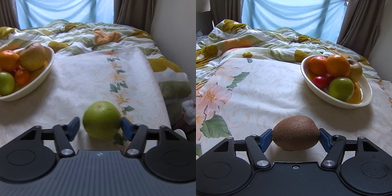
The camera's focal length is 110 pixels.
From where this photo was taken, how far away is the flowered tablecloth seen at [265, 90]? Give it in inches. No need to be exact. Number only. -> 9
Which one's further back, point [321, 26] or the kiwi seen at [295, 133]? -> point [321, 26]
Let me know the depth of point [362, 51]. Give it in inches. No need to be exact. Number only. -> 46
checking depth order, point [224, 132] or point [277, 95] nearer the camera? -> point [224, 132]
